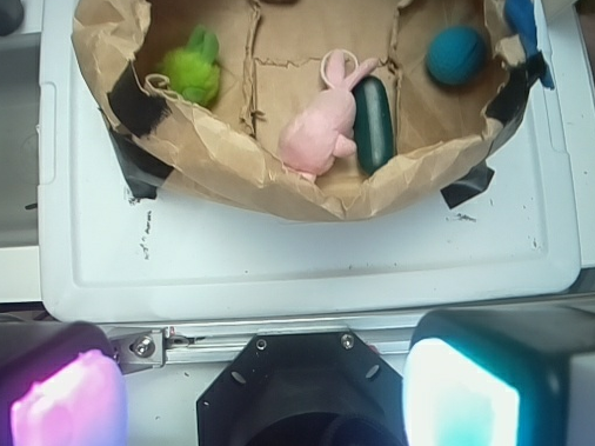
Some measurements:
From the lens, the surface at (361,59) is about 29.1 cm away.
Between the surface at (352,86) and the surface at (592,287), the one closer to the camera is the surface at (352,86).
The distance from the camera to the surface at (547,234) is 29.8 cm.
